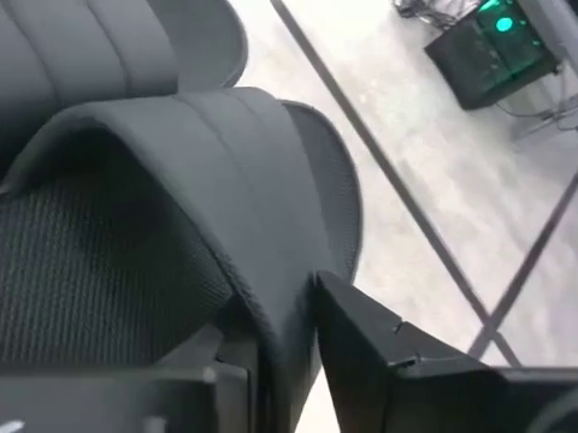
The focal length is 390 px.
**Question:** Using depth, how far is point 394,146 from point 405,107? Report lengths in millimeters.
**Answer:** I'd say 292 millimeters.

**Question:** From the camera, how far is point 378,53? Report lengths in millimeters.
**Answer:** Depth: 2126 millimeters.

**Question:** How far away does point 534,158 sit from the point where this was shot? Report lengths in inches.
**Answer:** Depth: 107.5 inches.

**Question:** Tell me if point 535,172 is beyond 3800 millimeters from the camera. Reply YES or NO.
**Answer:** NO

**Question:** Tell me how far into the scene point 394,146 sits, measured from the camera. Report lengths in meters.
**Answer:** About 1.941 meters from the camera.

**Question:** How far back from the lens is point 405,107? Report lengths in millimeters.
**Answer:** 2098 millimeters or so.

